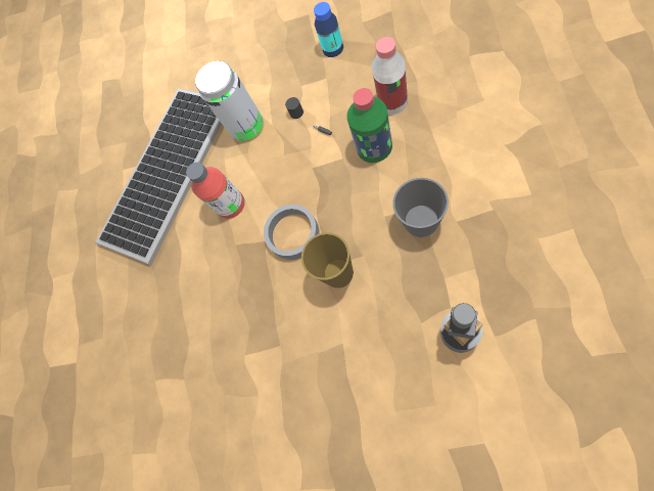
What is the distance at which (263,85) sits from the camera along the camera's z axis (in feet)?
2.907

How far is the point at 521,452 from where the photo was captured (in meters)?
0.590

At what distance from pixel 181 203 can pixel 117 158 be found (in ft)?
0.664

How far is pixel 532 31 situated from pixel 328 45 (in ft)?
1.212

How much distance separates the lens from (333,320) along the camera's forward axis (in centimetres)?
70.3

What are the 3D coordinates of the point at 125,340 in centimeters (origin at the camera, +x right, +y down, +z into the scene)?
(-35.5, 16.6, 77.4)

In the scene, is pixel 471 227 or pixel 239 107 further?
pixel 239 107

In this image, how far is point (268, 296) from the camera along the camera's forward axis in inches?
29.16

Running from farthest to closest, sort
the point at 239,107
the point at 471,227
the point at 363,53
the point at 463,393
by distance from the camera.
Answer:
1. the point at 363,53
2. the point at 239,107
3. the point at 471,227
4. the point at 463,393

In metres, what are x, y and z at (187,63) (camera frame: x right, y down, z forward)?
(-0.301, -0.392, 0.951)

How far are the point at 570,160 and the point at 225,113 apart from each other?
1.884 feet

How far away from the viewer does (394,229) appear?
728 millimetres

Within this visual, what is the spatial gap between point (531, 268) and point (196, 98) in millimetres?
699

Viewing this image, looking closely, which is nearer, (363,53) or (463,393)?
(463,393)

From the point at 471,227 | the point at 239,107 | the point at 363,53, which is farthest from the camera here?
the point at 363,53

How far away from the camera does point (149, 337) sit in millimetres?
765

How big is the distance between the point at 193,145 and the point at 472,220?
537 mm

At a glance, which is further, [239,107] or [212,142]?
[212,142]

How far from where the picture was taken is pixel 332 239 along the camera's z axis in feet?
2.163

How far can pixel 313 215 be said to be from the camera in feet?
2.525

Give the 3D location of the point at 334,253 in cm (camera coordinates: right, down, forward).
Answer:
(1.2, 1.2, 70.5)

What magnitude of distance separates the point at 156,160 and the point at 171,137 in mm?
54

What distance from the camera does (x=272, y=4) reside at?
0.951 m
